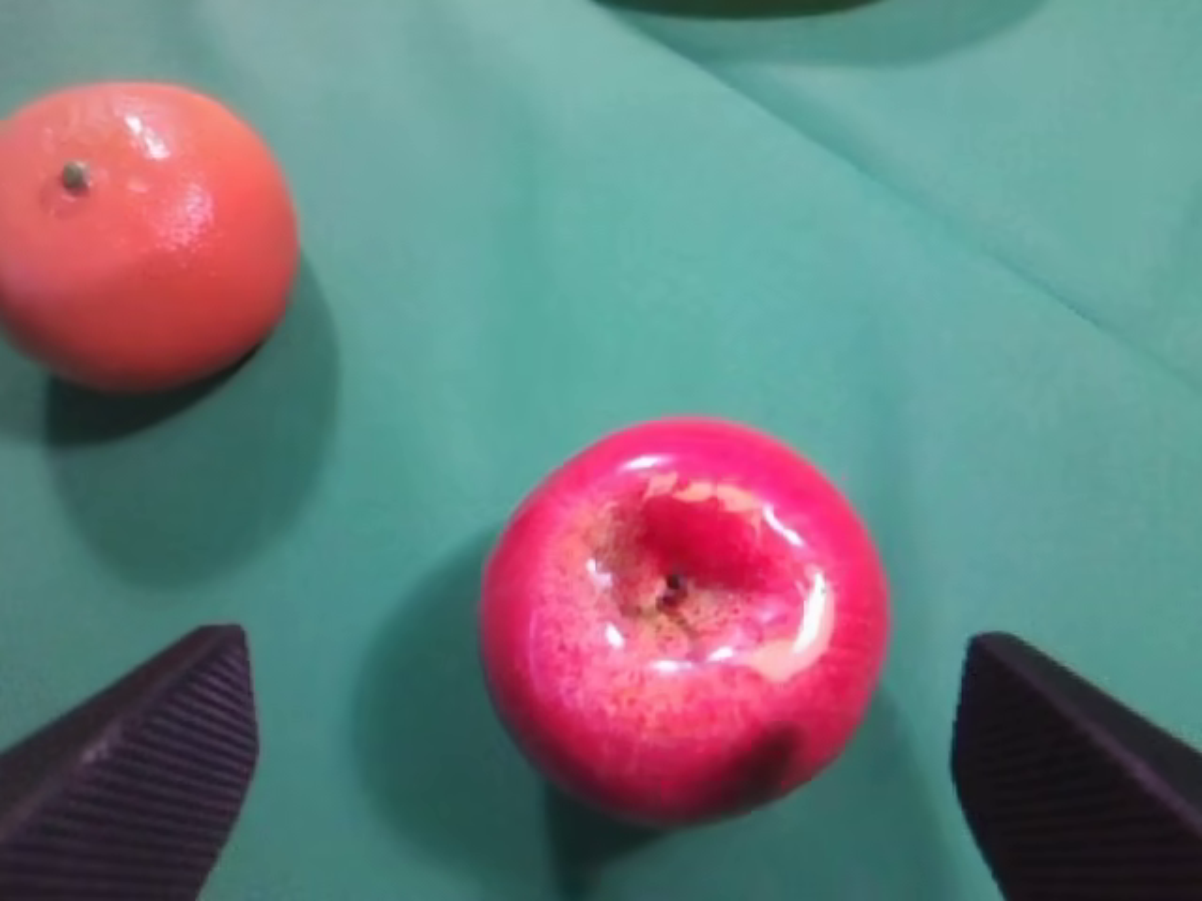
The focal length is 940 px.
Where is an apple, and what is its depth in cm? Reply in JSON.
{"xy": [686, 592], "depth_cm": 16.9}
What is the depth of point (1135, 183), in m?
0.254
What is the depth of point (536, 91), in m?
0.271
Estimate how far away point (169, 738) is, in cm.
10.0
